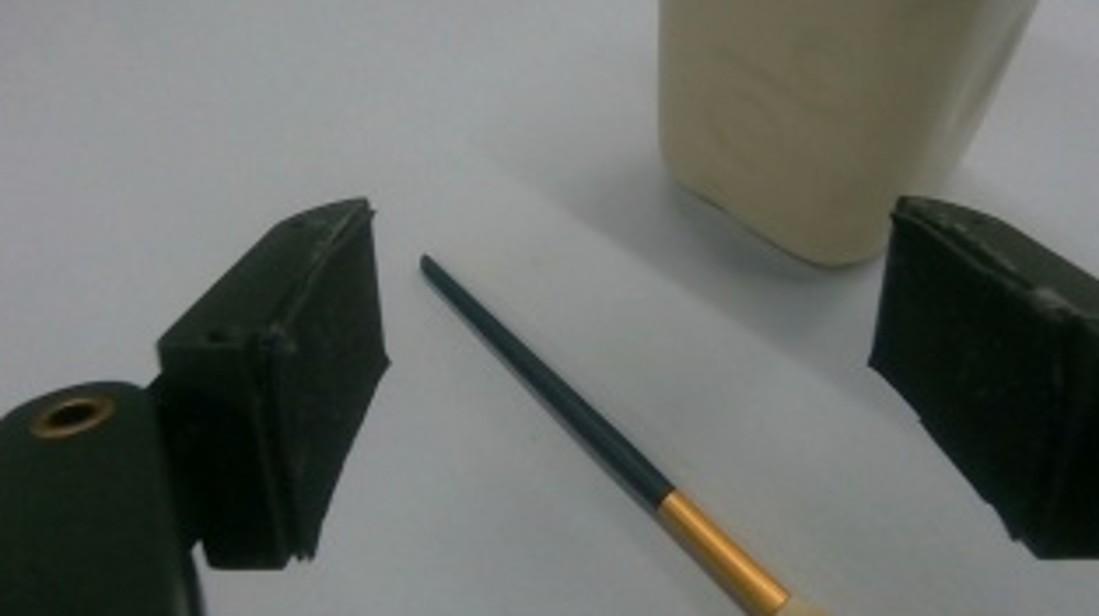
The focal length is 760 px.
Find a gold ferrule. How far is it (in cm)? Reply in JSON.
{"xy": [740, 575], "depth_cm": 17.7}
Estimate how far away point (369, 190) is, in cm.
26.9
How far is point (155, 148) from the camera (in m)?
0.293
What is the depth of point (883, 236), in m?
0.215
